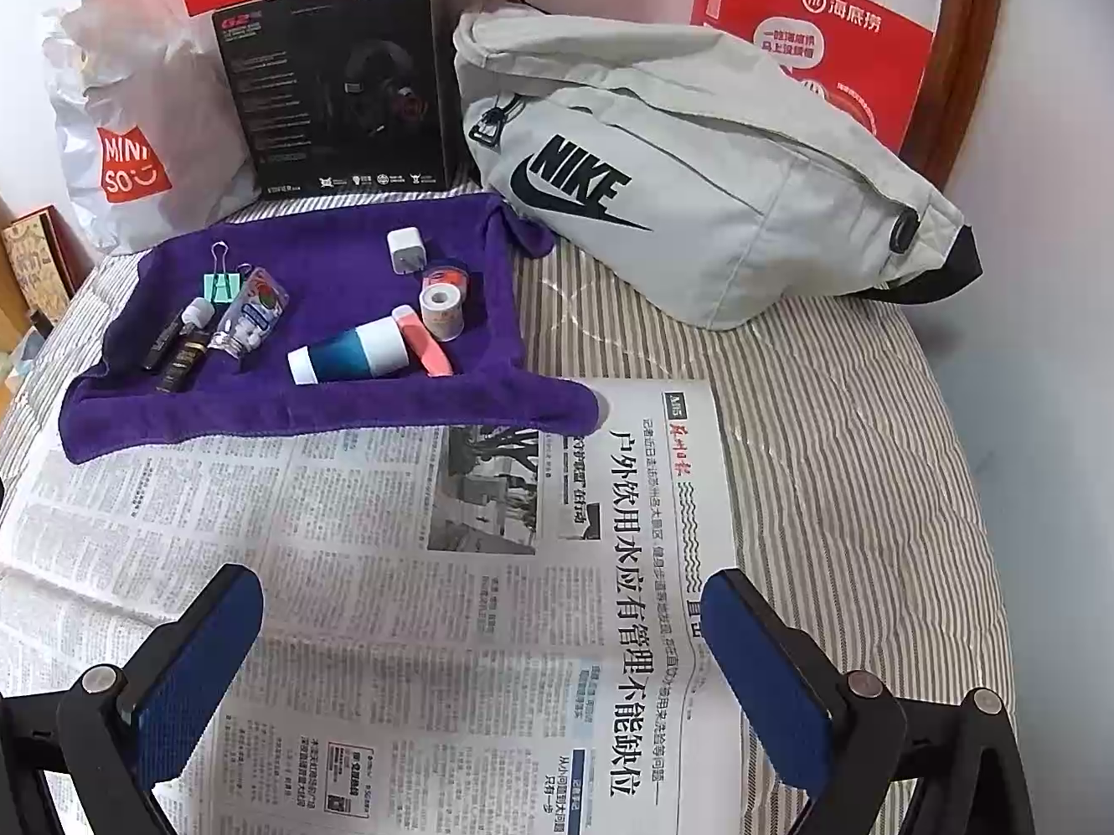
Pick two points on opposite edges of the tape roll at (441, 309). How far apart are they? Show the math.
Physical size: about 4.1 cm
Opposite edges: (440, 284), (443, 342)
Size in the image = sqrt((443 - 440)^2 + (342 - 284)^2) = 58 px
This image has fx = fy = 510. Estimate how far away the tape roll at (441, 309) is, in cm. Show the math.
Distance from the camera = focal length * physical size / size in the image = 510 * 4.1 / 58 = 36.1 cm
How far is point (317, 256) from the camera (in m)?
0.43
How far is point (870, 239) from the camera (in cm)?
25.6
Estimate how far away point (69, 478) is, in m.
0.31
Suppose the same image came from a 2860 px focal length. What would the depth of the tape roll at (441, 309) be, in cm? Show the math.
Distance from the camera = focal length * physical size / size in the image = 2860 * 4.1 / 58 = 202.2 cm
